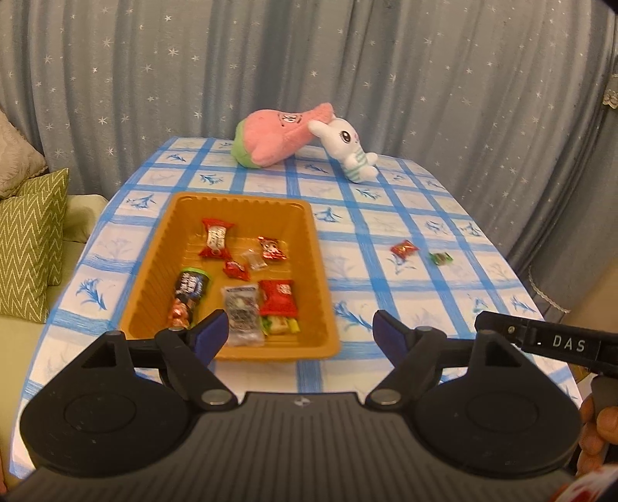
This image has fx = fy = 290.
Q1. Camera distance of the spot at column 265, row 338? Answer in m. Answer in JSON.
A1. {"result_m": 0.322}

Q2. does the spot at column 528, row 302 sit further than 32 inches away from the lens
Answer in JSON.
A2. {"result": false}

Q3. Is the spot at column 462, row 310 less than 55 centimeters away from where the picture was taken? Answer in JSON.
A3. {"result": true}

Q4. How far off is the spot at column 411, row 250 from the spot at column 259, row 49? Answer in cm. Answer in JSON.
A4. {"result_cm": 68.9}

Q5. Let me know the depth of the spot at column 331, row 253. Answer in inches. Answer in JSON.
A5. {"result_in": 18.3}

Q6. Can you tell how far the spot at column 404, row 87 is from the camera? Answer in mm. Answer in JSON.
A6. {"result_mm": 796}

